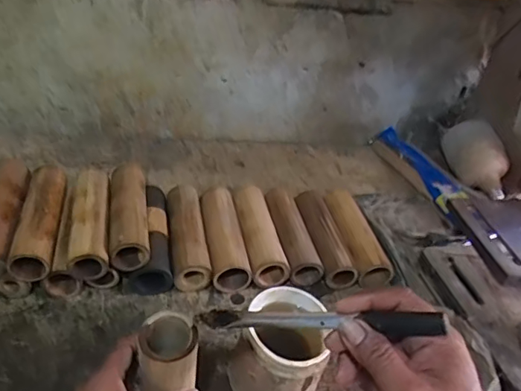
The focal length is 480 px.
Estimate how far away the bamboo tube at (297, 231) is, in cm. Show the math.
Endpoints: (278, 188), (309, 286)
Actual span ≈ 16.4 cm
Span in the image = √((309 - 278)² + (286 - 188)²) = 103 px
Depth = focal length × actual span / span in the image = 480 × 16.4 / 103 = 76.4 cm
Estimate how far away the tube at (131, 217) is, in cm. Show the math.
Endpoints: (129, 162), (129, 271)
Actual span ≈ 15.6 cm
Span in the image = 271 - 162 = 109 px
Depth = focal length × actual span / span in the image = 480 × 15.6 / 109 = 68.7 cm
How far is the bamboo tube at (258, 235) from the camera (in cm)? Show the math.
Endpoints: (250, 184), (274, 285)
Actual span ≈ 16.3 cm
Span in the image = √((274 - 250)² + (285 - 184)²) = 104 px
Depth = focal length × actual span / span in the image = 480 × 16.3 / 104 = 75.2 cm
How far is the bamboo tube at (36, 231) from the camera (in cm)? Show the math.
Endpoints: (49, 165), (25, 281)
Actual span ≈ 16.3 cm
Span in the image = √((49 - 25)² + (281 - 165)²) = 118 px
Depth = focal length × actual span / span in the image = 480 × 16.3 / 118 = 66.3 cm
